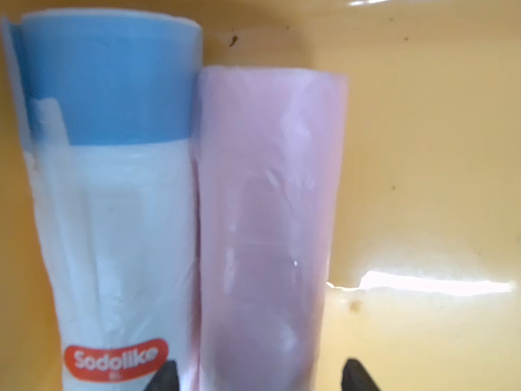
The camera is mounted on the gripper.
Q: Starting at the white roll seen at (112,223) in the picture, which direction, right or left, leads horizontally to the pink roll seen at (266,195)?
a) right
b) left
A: a)
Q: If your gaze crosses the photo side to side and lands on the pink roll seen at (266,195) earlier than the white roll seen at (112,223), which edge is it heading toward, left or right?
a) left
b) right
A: a)
